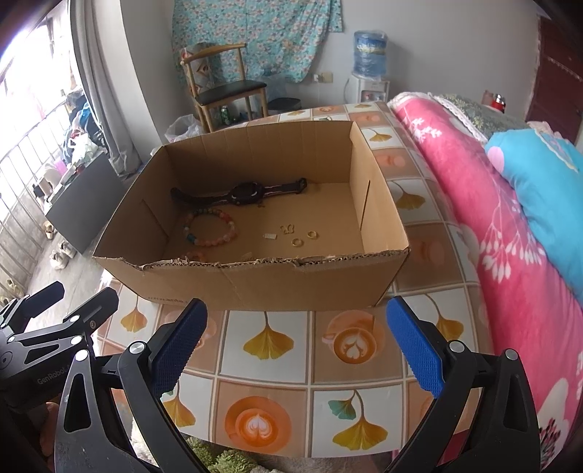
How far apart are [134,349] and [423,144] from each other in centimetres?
59.2

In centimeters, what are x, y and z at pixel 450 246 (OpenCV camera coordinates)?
(21.2, 0.1, 26.5)

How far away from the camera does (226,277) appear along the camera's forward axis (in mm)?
174

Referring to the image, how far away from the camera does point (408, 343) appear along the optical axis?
0.271 ft

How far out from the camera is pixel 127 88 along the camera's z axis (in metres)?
0.935

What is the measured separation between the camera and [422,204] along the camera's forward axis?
310mm

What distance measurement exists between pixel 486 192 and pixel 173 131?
1765 mm

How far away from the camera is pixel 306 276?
0.169 meters

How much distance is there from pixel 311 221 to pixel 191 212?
0.200 meters

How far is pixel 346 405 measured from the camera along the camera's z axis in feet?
0.597

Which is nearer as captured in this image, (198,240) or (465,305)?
(465,305)

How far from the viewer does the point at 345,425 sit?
168 mm

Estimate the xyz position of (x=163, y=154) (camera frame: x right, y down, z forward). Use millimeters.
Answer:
(-208, -143, 300)

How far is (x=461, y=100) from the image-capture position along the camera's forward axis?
455 millimetres

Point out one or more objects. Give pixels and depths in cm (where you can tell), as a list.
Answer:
- open cardboard box (254, 280): 17.7 cm
- blue pillow (547, 189)
- pink quilt (492, 218): 26.9 cm
- coloured bead bracelet (209, 229)
- black watch (247, 191): 34.9 cm

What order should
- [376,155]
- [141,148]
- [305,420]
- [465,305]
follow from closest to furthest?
[305,420], [465,305], [376,155], [141,148]

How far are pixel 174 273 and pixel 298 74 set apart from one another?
1890 mm

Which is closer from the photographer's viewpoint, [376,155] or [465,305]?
[465,305]
